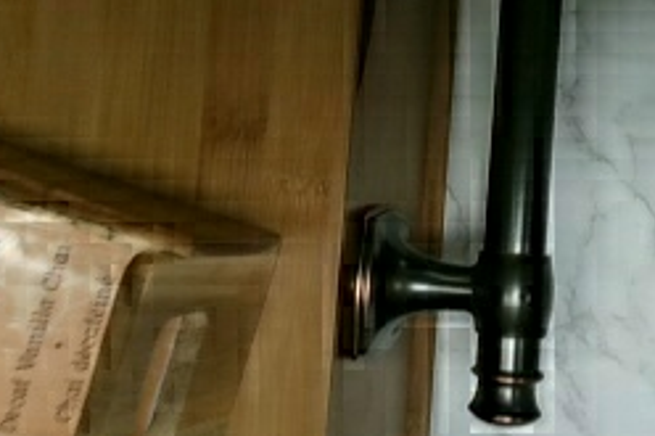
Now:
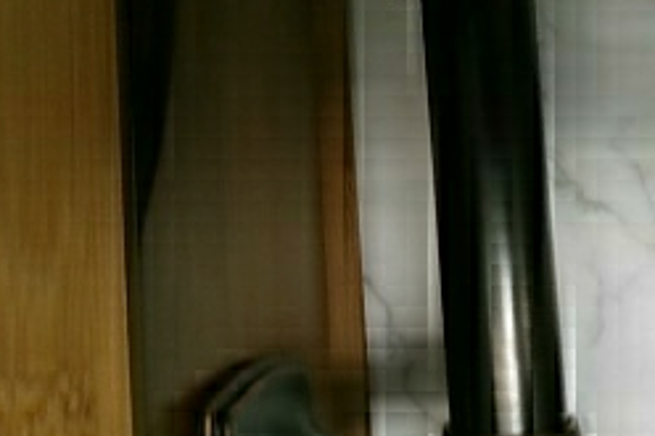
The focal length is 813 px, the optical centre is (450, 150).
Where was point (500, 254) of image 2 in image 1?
[524, 161]
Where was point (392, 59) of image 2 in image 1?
[481, 47]
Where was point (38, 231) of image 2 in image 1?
[313, 112]
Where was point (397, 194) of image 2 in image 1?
[473, 134]
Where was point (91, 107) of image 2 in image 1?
[342, 59]
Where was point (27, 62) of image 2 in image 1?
[316, 35]
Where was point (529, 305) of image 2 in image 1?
[535, 189]
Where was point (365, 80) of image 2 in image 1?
[462, 59]
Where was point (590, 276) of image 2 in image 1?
[589, 201]
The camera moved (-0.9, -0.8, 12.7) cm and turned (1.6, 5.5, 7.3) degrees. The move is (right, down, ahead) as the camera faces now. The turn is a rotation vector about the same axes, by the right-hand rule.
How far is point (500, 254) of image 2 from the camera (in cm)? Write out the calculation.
Same point in image 1: (524, 161)
Lens distortion: small
With the camera's turn undone = (524, 161) rotated by (-1.6, -5.5, -7.3) degrees = (448, 179)
Shift in y = 179 − 254 = -75 px
Pixels from centre = 179 − 150 = 29 px
Depth = (focal length × move down − pixels from centre × move ahead) ÷ shift = (813 × (-0.8) − 29 × 12.7) ÷ (-75) = (-650.4 − 368.3) ÷ (-75) = -1018.7 ÷ (-75) = 13.6 cm
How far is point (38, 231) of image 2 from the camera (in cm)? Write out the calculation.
Same point in image 1: (313, 112)
Lens distortion: small
With the camera's turn undone = (313, 112) rotated by (-1.6, -5.5, -7.3) degrees = (229, 157)
Shift in x = 229 − 38 = 191 px
Pixels from centre = 229 − 450 = -221 px
Depth = (focal length × move right − pixels from centre × move ahead) ÷ shift = (813 × (-0.9) − (-221) × 12.7) ÷ 191 = (-731.7 − (-2806.7)) ÷ 191 = 2075 ÷ 191 = 10.9 cm
